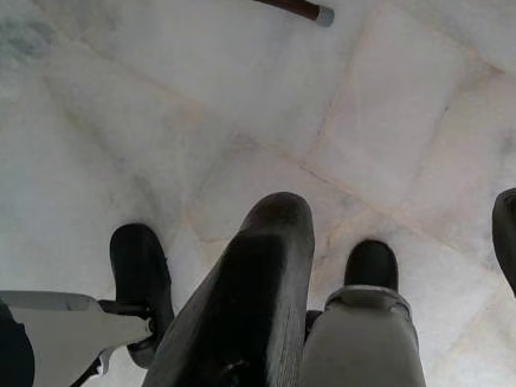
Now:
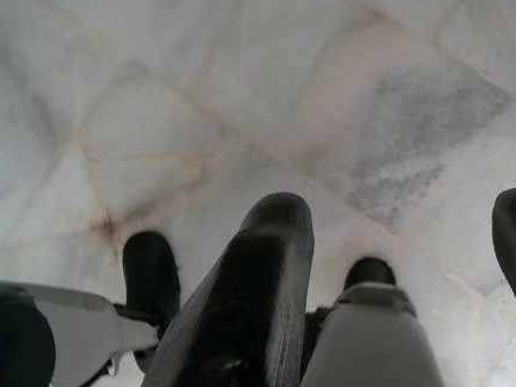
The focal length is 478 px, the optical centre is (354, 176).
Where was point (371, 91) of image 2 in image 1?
[496, 149]
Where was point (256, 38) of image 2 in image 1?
[370, 101]
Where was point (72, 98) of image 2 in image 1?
[177, 177]
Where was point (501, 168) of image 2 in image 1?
out of view
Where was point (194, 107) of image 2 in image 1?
[312, 177]
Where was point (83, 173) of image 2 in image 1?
[198, 255]
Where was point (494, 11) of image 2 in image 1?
out of view
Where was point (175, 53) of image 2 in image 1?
[286, 122]
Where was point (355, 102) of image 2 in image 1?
[481, 161]
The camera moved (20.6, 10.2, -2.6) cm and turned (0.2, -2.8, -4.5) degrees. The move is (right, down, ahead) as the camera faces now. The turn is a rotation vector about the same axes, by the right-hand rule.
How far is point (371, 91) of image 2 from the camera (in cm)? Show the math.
Match in image 1: (496, 149)
Lens distortion: small
With the camera's turn undone = (496, 149) rotated by (-0.2, 2.8, 4.5) degrees = (523, 163)
Disparity in x = 523 - 371 = 152 px
Pixels from centre = 523 - 354 = 169 px
Depth = (focal length × move right - pixels from centre × move ahead) / disparity = (478 × 20.6 - 169 × (-2.6)) / 152 = (9846.8 - (-439.4)) / 152 = 10286.2 / 152 = 67.7 cm
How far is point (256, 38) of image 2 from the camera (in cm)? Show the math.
Match in image 1: (370, 101)
Lens distortion: small
With the camera's turn undone = (370, 101) rotated by (-0.2, 2.8, 4.5) degrees = (399, 105)
Disparity in x = 399 - 256 = 143 px
Pixels from centre = 399 - 354 = 45 px
Depth = (focal length × move right - pixels from centre × move ahead) / disparity = (478 × 20.6 - 45 × (-2.6)) / 143 = (9846.8 - (-117)) / 143 = 9963.8 / 143 = 69.7 cm
